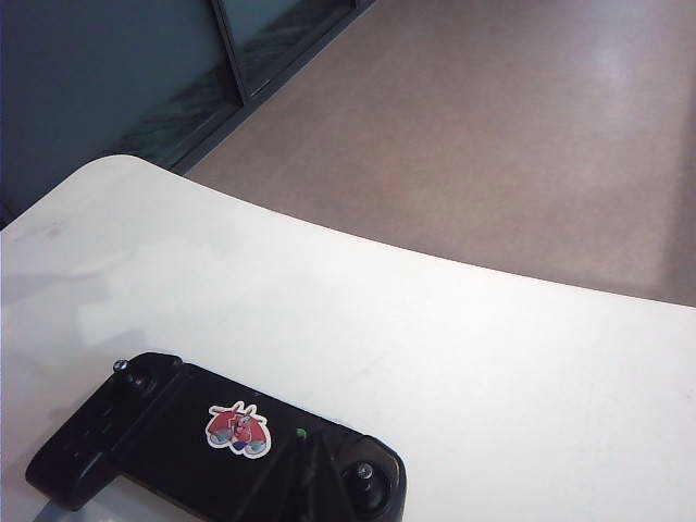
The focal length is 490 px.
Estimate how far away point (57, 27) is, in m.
1.284
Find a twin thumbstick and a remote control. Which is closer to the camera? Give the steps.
Twin thumbstick: at (365, 475), depth ≈ 27.5 cm
Remote control: at (207, 446), depth ≈ 30.9 cm
Depths: 27.5 < 30.9
Closer to the camera: twin thumbstick
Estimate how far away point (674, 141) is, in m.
1.637
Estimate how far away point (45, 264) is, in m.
0.475
